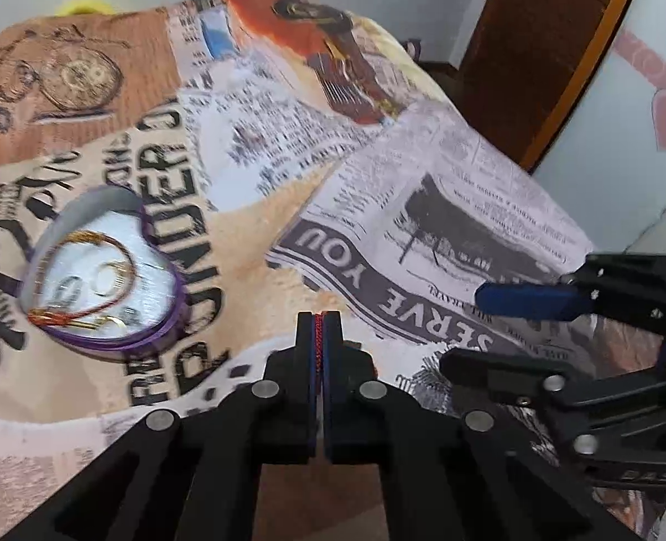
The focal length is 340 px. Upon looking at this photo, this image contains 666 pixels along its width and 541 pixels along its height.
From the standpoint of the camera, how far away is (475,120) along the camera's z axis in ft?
5.391

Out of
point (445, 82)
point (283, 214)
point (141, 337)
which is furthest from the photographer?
point (445, 82)

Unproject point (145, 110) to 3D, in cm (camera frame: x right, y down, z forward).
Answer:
(-24.7, -20.5, 36.0)

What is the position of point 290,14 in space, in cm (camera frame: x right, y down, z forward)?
(-7.4, -46.2, 48.5)

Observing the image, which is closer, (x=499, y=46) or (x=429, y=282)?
(x=429, y=282)

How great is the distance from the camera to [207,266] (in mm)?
199

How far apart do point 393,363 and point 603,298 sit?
0.107m

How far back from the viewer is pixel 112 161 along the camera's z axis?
0.210 metres

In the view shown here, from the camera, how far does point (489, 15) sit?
4.646 ft

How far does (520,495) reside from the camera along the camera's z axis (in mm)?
50

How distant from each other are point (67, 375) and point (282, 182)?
0.190m

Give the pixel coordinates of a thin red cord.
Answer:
[318, 340]

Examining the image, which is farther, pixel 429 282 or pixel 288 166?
pixel 288 166

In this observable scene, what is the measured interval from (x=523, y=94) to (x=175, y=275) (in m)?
1.989

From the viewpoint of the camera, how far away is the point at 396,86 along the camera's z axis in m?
0.449

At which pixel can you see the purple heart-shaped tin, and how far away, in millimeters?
[99, 268], 159 millimeters

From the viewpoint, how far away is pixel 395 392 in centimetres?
8.1

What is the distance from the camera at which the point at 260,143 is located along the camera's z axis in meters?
0.251

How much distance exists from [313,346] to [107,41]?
0.585m
